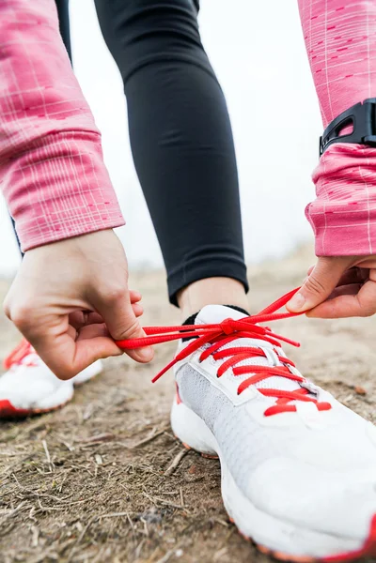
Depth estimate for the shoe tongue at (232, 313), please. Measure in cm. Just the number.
68.6
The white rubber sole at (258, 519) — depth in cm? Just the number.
52.9
